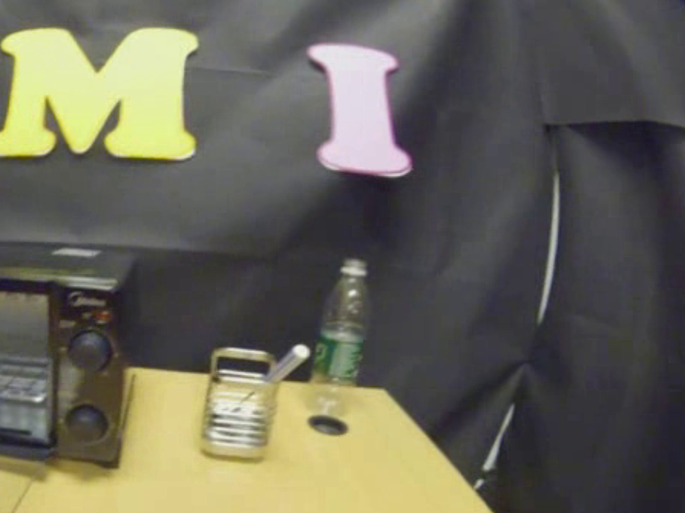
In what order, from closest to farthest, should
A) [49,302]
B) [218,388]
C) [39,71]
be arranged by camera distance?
[49,302] < [218,388] < [39,71]

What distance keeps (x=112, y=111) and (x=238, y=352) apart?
1.734 ft

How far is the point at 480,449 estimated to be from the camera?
976 millimetres

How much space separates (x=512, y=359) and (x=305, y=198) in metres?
0.552

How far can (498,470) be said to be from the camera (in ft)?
3.094

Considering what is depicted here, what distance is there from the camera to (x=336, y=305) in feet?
2.095

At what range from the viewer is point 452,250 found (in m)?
0.926

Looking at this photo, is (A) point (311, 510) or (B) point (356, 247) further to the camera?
(B) point (356, 247)

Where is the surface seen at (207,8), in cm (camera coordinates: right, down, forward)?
(-17.5, -53.8, 80.9)

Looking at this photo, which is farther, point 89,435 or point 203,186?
point 203,186

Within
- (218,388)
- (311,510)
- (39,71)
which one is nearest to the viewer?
(311,510)

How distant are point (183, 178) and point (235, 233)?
0.133m

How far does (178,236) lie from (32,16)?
0.560 meters

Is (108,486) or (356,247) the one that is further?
(356,247)

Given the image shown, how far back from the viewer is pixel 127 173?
74.3cm

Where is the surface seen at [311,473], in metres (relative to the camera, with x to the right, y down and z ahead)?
(-0.017, 0.243, 0.458)

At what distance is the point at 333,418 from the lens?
24.04 inches

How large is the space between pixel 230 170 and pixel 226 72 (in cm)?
20.9

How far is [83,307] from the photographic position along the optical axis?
340 millimetres

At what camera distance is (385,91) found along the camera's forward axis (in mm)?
895

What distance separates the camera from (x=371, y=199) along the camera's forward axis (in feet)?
2.871

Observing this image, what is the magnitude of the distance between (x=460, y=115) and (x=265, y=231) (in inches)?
19.62

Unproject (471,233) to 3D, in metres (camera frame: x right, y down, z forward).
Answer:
(0.256, -0.060, 0.938)
